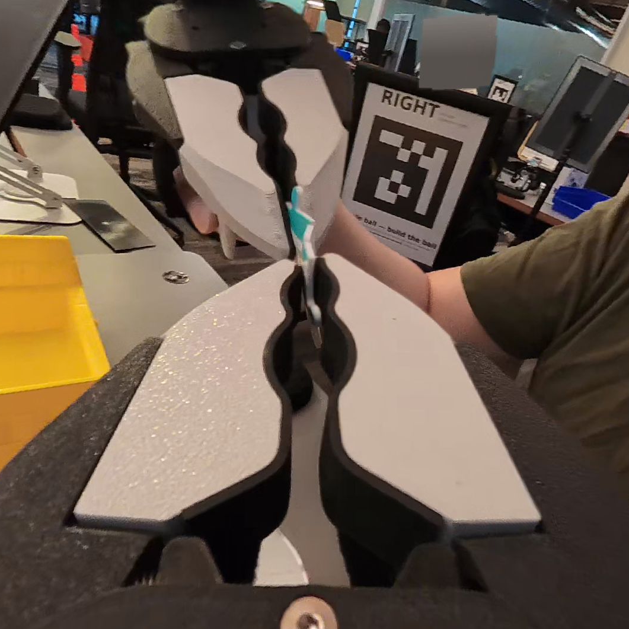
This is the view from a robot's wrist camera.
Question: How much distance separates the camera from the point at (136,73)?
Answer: Approximately 7.3 inches.

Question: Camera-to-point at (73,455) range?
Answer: That's 2.9 inches.

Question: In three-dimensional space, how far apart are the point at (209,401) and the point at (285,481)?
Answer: Around 0.8 inches.

